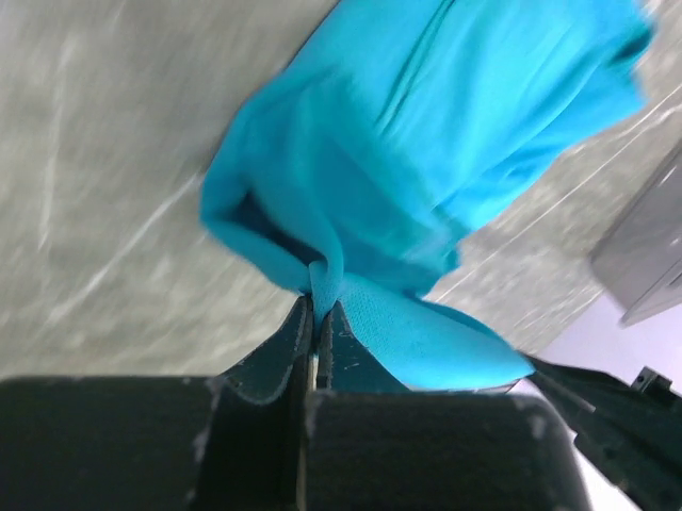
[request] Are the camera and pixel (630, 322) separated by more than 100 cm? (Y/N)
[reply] N
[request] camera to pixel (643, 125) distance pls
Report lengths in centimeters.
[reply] I'd estimate 38.8 cm.
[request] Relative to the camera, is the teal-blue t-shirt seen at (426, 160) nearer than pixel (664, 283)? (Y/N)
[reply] Y
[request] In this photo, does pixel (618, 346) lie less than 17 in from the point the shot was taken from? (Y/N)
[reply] N
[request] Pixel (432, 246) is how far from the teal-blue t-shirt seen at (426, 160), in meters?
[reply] My estimate is 0.073 m.
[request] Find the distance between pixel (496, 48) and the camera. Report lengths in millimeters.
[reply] Its depth is about 232 mm.
